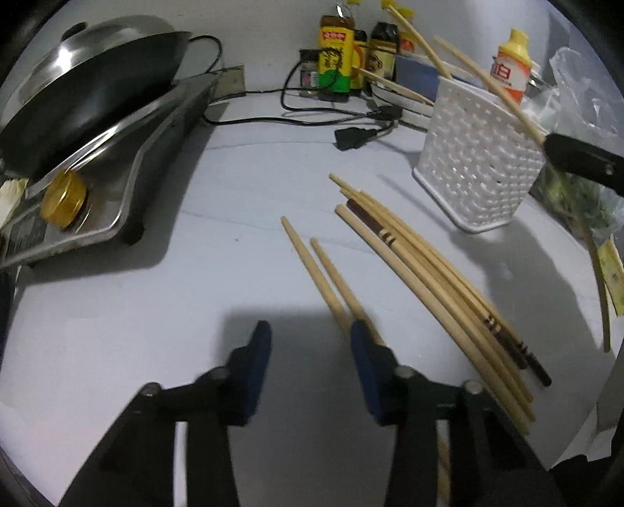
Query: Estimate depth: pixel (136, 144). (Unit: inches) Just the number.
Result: 5.1
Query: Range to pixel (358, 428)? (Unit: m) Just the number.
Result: 0.103
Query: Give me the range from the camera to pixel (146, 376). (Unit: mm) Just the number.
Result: 114
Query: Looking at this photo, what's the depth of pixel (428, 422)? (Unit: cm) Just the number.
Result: 5.1
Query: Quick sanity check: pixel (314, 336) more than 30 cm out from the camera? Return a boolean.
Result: False
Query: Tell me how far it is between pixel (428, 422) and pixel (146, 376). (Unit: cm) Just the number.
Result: 15.3
